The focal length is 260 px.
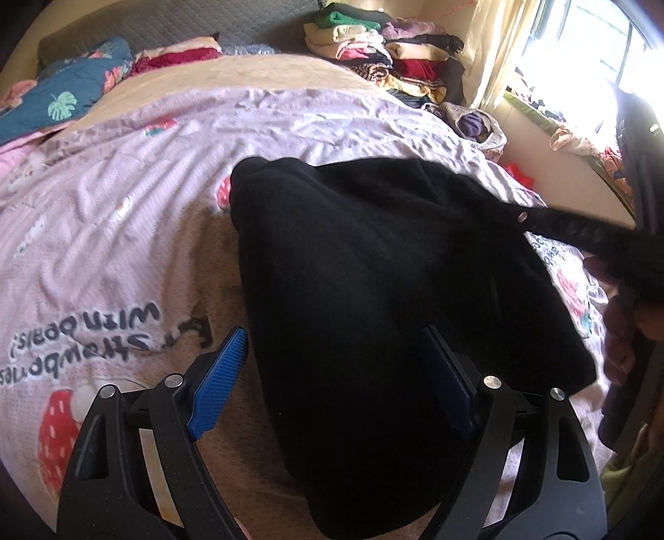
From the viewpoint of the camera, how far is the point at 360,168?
19.6 centimetres

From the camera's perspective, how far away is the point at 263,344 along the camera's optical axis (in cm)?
11.4

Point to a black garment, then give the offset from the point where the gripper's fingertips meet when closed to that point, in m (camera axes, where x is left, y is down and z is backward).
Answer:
(374,291), offset (-0.021, -0.022, 0.005)

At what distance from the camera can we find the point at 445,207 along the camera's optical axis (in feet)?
0.569

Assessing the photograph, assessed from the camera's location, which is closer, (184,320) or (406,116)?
(184,320)

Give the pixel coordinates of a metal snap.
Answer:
(522, 216)

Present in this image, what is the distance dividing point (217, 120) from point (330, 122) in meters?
0.194

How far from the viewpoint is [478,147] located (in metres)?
1.122

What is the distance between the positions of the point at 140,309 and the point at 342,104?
0.501m

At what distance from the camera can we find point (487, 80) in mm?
1093

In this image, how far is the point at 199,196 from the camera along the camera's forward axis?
0.727 ft

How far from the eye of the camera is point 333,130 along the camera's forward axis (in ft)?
1.238

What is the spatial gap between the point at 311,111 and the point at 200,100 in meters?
0.210

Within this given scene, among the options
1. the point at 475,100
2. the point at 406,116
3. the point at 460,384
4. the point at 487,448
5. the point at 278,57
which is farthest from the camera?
the point at 475,100

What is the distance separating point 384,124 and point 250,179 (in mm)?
371

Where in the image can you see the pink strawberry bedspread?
(104, 216)

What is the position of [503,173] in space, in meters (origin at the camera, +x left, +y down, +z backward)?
(-0.368, -0.196, -0.433)

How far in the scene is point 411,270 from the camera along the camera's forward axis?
0.450 feet

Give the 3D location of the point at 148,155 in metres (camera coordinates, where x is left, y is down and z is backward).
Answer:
(0.243, -0.145, -0.253)

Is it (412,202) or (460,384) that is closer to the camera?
(460,384)
